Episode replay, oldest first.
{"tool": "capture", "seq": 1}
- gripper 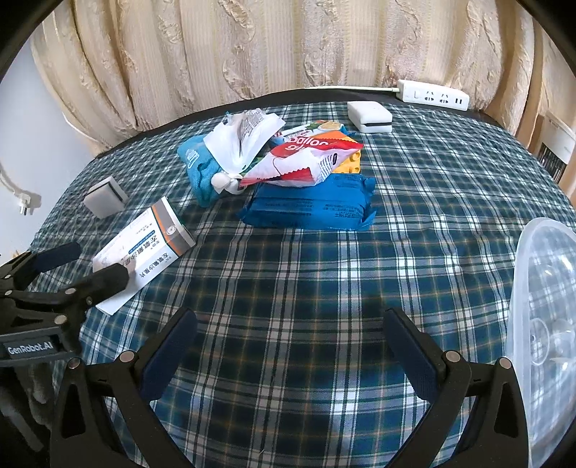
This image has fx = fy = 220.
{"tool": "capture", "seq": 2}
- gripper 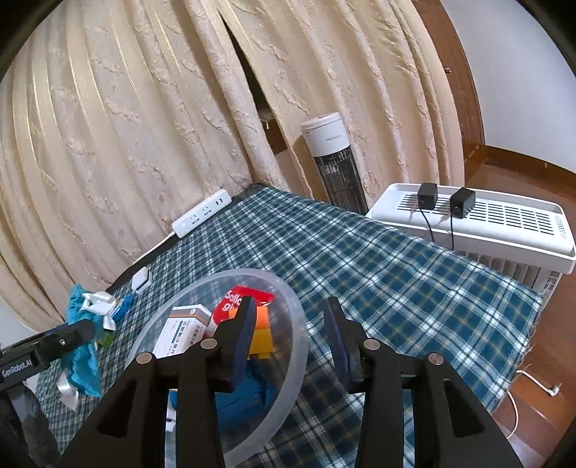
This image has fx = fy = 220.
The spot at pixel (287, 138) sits 57.5 centimetres from the camera.
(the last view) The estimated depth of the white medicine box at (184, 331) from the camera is 20.4 centimetres.
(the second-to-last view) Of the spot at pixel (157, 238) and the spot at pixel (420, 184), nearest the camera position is the spot at pixel (157, 238).
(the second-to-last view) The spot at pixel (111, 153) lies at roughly 43.1 centimetres from the camera.
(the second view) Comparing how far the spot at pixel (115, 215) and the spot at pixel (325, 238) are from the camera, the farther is the spot at pixel (115, 215).
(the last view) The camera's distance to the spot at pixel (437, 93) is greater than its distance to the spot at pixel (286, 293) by 48.6 centimetres.
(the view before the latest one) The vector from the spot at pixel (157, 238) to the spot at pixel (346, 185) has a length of 14.6 centimetres.
